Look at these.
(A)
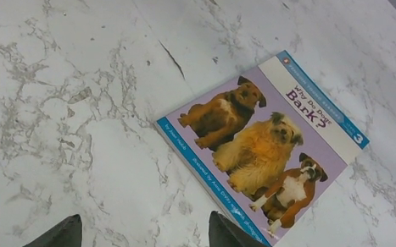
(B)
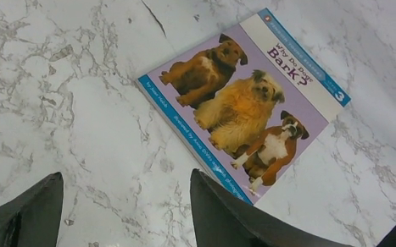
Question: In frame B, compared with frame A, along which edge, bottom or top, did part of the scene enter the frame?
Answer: Bottom

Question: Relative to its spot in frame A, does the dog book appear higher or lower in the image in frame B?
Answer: Higher

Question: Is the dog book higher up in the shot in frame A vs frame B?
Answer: No

